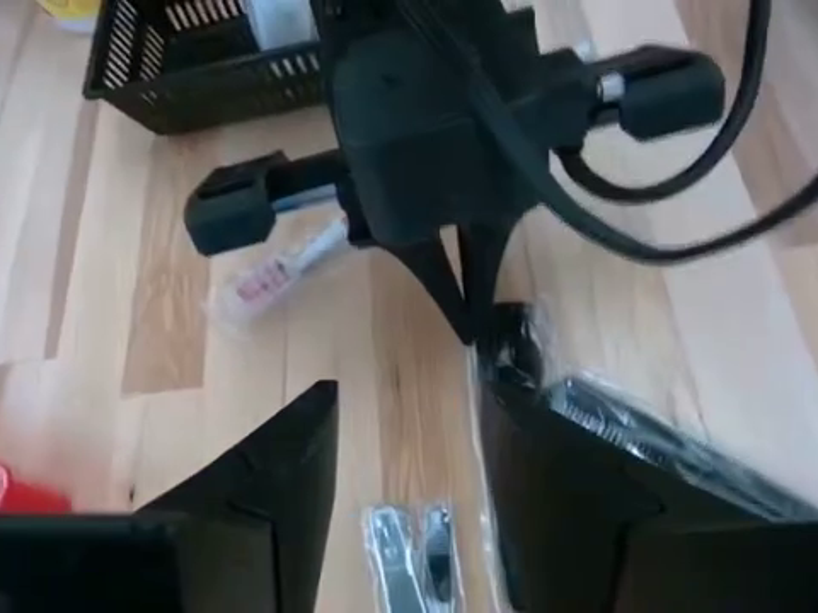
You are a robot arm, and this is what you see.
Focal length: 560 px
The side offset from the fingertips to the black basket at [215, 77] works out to 87 mm to the left.
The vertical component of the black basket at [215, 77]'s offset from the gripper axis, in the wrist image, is 68 mm up.
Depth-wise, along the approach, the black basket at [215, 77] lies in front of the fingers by 222 mm.
